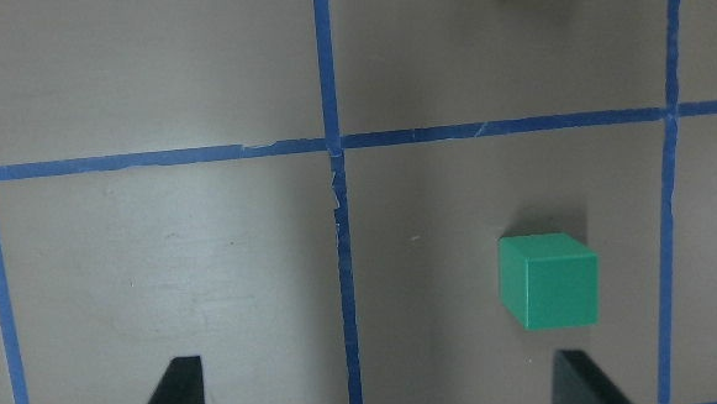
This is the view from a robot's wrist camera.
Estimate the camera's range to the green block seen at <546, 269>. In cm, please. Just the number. 36.5
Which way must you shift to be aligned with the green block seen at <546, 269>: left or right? right
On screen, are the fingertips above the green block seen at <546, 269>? no
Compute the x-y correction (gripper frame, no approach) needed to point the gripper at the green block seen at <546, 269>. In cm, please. 12.4 to the right and 3.5 down
